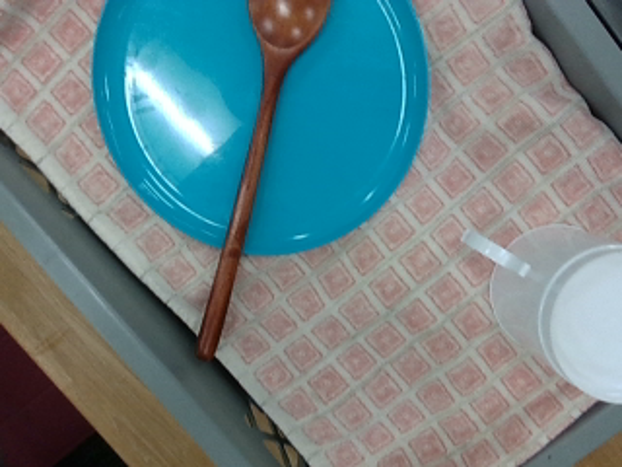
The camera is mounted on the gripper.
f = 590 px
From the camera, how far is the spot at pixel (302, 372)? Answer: Approximately 352 millimeters.
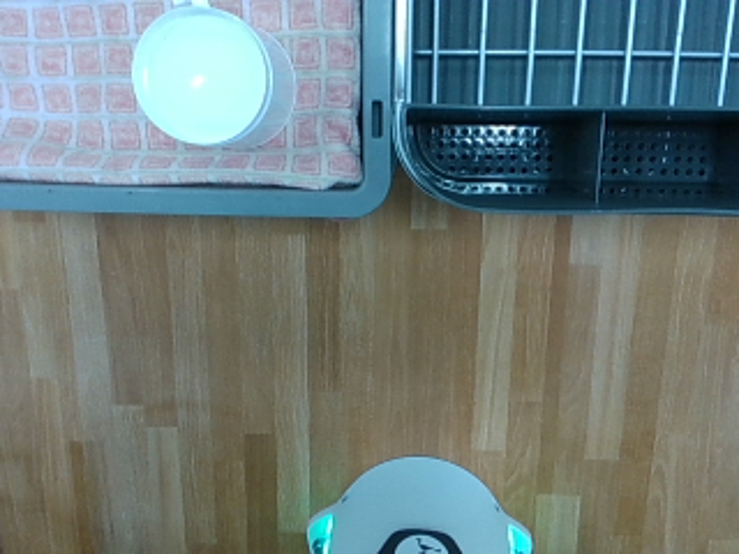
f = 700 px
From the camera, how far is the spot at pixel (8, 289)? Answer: Approximately 565 millimeters.
